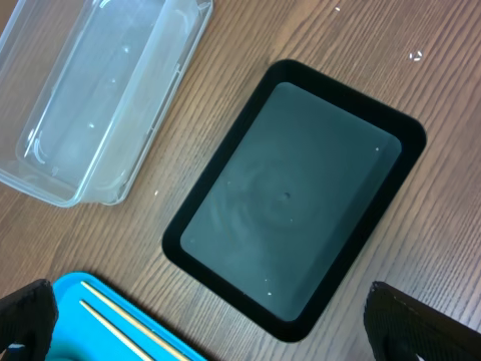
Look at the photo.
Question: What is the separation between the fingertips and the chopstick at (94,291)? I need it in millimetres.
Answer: 369mm

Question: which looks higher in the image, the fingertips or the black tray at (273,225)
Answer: The black tray at (273,225)

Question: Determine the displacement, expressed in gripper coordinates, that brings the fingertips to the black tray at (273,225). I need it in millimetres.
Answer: Right: 75mm; down: 139mm; forward: 257mm

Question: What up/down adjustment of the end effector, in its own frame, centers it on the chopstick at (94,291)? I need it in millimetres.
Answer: Down: 232mm

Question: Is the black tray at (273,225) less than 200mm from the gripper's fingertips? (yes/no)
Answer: No

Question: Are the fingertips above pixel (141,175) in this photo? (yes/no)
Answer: No

